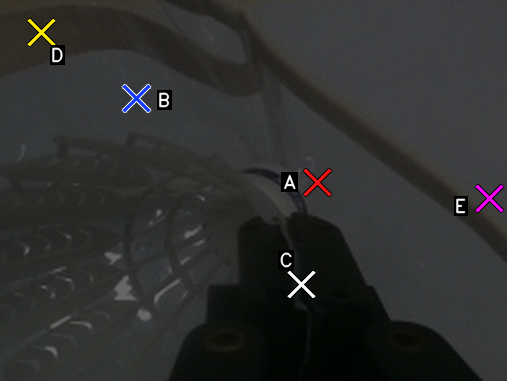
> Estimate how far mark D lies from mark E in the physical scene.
33.4 centimeters
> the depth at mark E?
40.1 centimeters
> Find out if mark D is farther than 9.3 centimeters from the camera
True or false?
True
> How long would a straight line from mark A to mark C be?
27.8 centimeters
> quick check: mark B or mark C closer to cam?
Mark C
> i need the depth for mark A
36.6 centimeters
